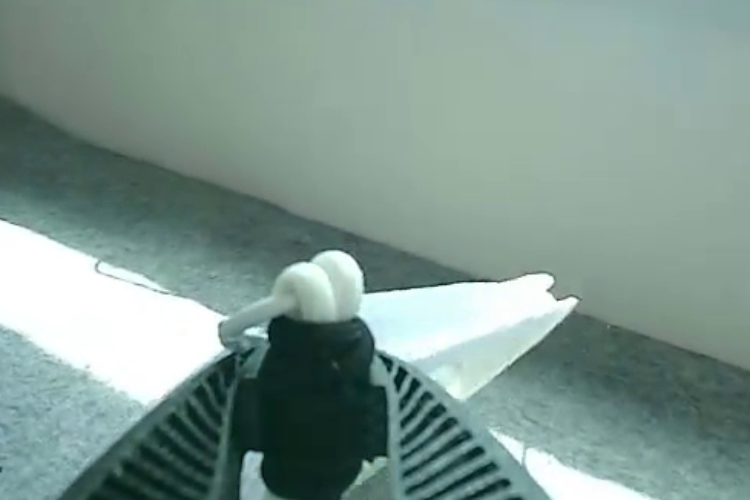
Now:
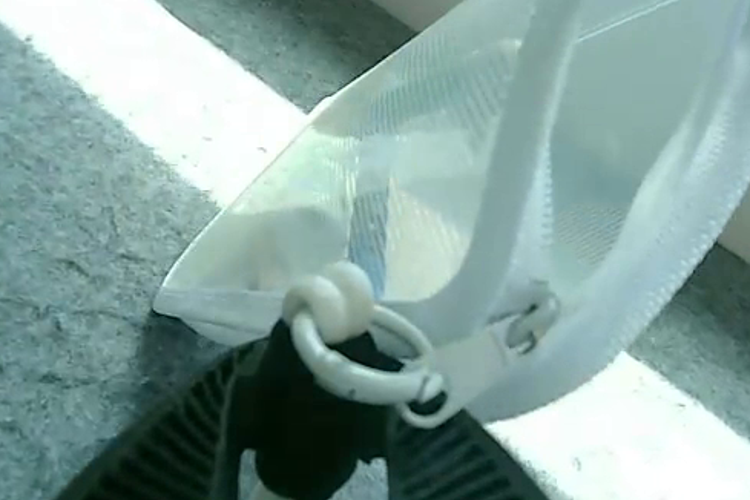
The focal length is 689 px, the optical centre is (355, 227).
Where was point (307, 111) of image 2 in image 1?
hidden
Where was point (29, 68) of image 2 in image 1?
[89, 392]
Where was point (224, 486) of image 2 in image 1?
on the gripper
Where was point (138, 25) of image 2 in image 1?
[181, 325]
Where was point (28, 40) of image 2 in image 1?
[86, 367]
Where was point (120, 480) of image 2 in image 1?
on the gripper
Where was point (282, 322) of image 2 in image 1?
on the gripper
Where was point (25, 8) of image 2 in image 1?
[82, 338]
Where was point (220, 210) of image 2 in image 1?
hidden
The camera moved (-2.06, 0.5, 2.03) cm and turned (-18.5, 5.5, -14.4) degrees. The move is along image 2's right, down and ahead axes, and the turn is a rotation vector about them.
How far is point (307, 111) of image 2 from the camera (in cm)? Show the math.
Match in image 1: hidden, so can't triangulate
Depth by eye: about 38.2 cm
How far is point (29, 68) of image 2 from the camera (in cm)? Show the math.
Match in image 1: (89, 392)
Lens distortion: small
Without the rotation = (89, 392) rotated by (18.5, -5.5, 14.4) degrees = (7, 89)
Disparity in x = 7 - 29 = -22 px
Pixels from centre = 7 - 355 = -348 px
Depth = (focal length * move right - pixels from centre * move ahead) / disparity = (689 * (-2.06) - (-348) * 2.03) / (-22) = (-1419.34 - (-706.44)) / (-22) = -712.9 / (-22) = 32.4 cm
